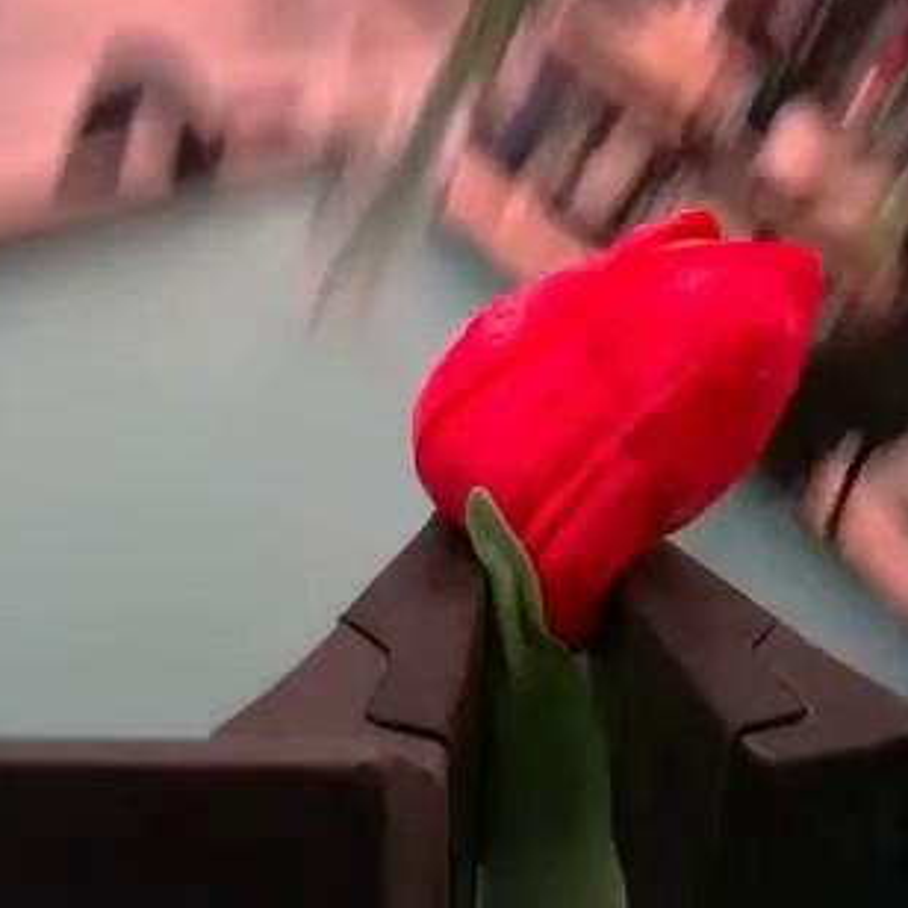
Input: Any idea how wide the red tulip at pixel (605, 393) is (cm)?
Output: About 3.5 cm
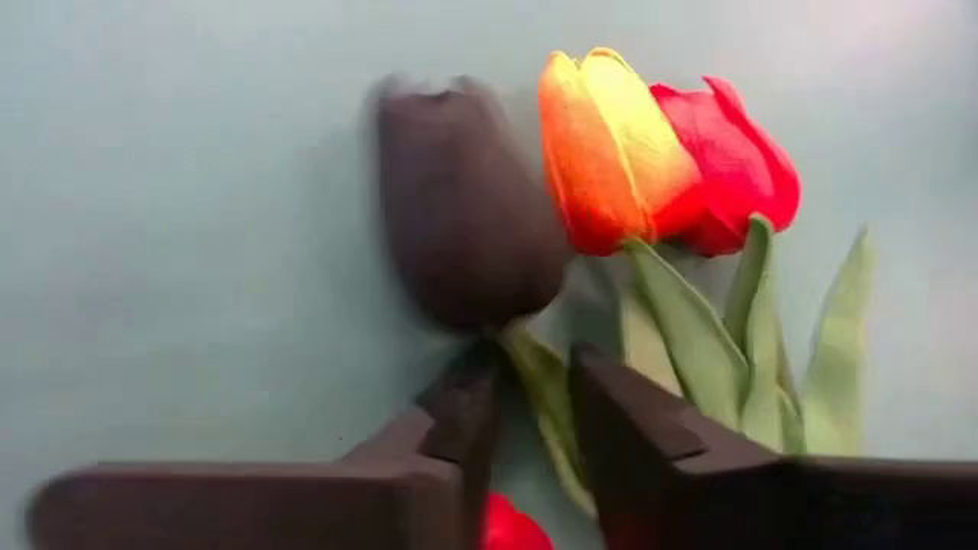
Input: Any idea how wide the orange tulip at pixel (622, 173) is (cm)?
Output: About 2.7 cm
